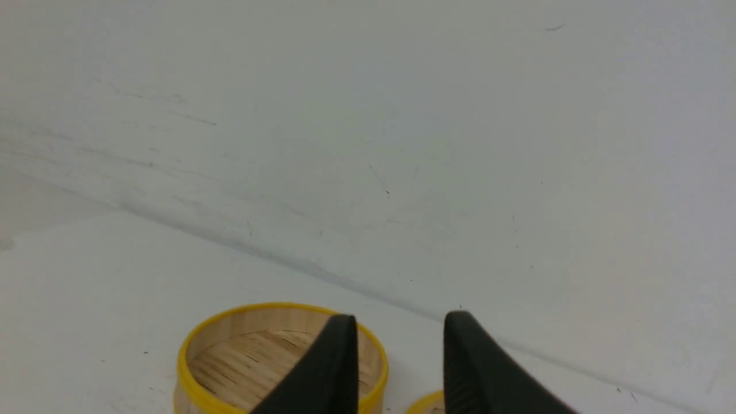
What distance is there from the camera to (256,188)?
0.92 meters

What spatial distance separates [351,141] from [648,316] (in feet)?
1.59

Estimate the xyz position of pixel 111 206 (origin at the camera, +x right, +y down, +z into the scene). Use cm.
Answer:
(-55.5, -2.0, 108.9)

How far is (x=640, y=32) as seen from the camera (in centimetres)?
61.6

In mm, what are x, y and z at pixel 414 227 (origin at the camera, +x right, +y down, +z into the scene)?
(56, 17, 803)

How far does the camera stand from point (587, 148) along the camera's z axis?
0.67 m

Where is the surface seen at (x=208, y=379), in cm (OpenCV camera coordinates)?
(-17.9, 17.2, 55.1)

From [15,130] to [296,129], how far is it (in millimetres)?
770

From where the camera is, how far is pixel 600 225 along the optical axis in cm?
68.4

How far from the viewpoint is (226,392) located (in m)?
0.54

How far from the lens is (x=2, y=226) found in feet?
2.98

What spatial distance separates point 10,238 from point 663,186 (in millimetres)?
988

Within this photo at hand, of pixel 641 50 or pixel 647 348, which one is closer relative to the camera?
pixel 641 50

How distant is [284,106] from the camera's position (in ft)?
2.80

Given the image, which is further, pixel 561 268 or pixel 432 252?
pixel 432 252

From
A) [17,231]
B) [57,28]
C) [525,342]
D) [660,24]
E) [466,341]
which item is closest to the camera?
[466,341]

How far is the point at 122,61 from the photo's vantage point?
0.99 meters

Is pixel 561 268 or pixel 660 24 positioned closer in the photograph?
pixel 660 24

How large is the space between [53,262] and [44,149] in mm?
470

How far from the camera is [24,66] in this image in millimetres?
1121

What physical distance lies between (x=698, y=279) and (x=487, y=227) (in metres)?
0.27

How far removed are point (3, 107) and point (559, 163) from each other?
3.997ft

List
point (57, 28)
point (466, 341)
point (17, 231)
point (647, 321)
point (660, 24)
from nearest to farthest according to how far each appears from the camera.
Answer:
1. point (466, 341)
2. point (660, 24)
3. point (647, 321)
4. point (17, 231)
5. point (57, 28)
